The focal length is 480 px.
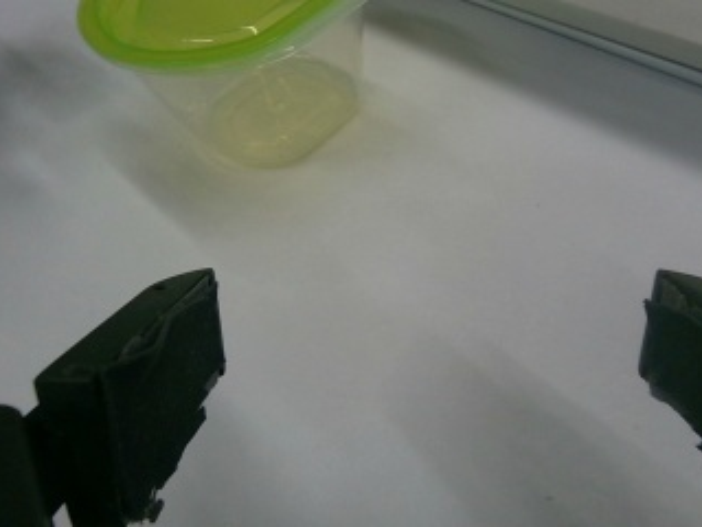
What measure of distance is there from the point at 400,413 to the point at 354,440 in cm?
1.5

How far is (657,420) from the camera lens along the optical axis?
12.1 centimetres

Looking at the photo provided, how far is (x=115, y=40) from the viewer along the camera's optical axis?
16.2 centimetres

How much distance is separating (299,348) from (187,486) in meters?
0.050

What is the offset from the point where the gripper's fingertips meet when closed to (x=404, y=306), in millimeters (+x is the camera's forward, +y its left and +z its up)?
(45, 0, -8)

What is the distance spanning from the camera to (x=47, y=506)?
0.058 m

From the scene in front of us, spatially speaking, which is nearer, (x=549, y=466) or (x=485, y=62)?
(x=549, y=466)

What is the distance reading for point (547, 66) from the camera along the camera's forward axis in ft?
0.663

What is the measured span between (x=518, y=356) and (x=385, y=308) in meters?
0.045

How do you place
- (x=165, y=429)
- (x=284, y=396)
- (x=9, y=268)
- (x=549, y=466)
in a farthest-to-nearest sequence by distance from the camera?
(x=9, y=268)
(x=284, y=396)
(x=549, y=466)
(x=165, y=429)

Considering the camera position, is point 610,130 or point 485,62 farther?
point 485,62

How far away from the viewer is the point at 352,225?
0.178m

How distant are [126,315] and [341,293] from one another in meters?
0.092

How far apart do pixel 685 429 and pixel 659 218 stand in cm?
7.0

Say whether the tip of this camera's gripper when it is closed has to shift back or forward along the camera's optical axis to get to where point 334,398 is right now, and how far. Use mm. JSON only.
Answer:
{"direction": "forward", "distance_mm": 33}

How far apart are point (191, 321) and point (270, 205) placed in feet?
0.372

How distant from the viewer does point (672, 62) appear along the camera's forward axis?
0.179m

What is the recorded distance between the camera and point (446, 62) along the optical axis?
217 mm

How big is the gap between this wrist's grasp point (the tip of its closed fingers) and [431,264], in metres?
0.052

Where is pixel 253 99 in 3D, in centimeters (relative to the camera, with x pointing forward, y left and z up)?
(23.1, 4.6, 7.8)

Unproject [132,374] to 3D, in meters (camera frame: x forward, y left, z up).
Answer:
(0.068, 0.030, -0.015)

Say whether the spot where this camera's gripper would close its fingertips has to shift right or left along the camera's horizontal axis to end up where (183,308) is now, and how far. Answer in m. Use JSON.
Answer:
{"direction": "left", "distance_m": 0.046}

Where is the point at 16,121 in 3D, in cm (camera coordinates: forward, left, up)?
(25.9, 17.2, 7.3)

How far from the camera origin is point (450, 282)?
15.7 centimetres

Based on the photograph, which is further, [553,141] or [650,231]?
[553,141]

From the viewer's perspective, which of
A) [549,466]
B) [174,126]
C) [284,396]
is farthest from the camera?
[174,126]

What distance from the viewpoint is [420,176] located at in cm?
18.4
